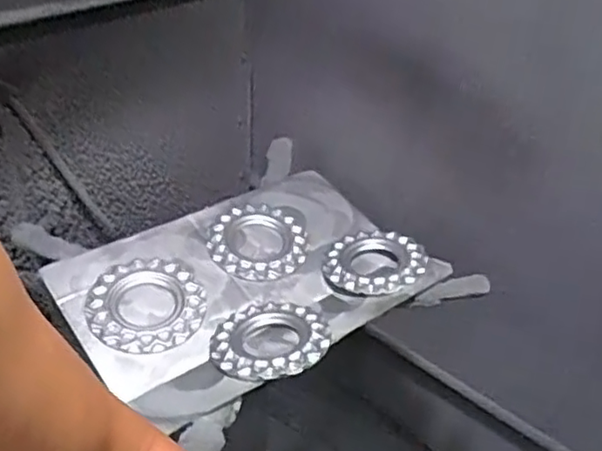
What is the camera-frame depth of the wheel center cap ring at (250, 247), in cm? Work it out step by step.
Edge pixels: (206, 243), (307, 243)
True span across the line of sight ~ 17.2 cm
Span in pixels = 307 - 206 = 101 px
Focal length ~ 630 px
Distance = focal length * true span / span in pixels = 630 * 17.2 / 101 = 107.3 cm
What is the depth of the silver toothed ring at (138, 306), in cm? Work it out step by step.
Edge pixels: (83, 306), (207, 306)
True span across the line of sight ~ 18.3 cm
Span in pixels = 207 - 83 = 124 px
Distance = focal length * true span / span in pixels = 630 * 18.3 / 124 = 93.0 cm
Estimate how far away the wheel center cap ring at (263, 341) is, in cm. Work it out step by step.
Edge pixels: (210, 341), (331, 341)
True span across the line of sight ~ 17.2 cm
Span in pixels = 331 - 210 = 121 px
Distance = focal length * true span / span in pixels = 630 * 17.2 / 121 = 89.6 cm
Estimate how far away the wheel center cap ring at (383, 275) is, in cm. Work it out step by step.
Edge pixels: (322, 264), (427, 264)
True span across the line of sight ~ 17.3 cm
Span in pixels = 427 - 322 = 105 px
Distance = focal length * true span / span in pixels = 630 * 17.3 / 105 = 103.8 cm
